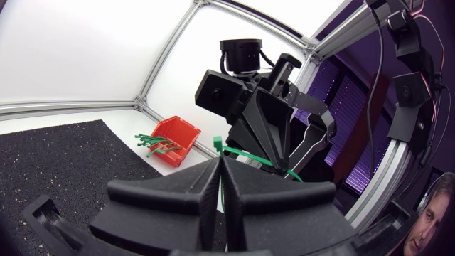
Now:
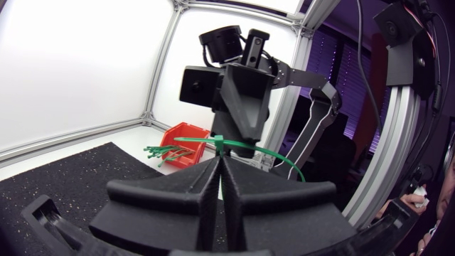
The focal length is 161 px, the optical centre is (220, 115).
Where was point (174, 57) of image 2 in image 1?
[182, 48]
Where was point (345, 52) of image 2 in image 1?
[343, 83]
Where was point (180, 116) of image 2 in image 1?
[173, 108]
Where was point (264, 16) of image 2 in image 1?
[281, 32]
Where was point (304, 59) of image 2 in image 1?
[307, 83]
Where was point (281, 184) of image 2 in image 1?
on the gripper
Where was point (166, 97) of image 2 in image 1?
[164, 85]
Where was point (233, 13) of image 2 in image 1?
[251, 21]
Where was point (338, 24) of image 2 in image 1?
[346, 57]
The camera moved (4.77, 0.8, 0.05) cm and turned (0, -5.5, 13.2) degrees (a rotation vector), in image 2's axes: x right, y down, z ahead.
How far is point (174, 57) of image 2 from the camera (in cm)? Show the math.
In image 1: (182, 48)
Lens distortion: too large to triangulate
Depth by eye ~ 84.8 cm
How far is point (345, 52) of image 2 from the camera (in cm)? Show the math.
In image 1: (343, 83)
Lens distortion: too large to triangulate
Depth by eye ~ 189.2 cm
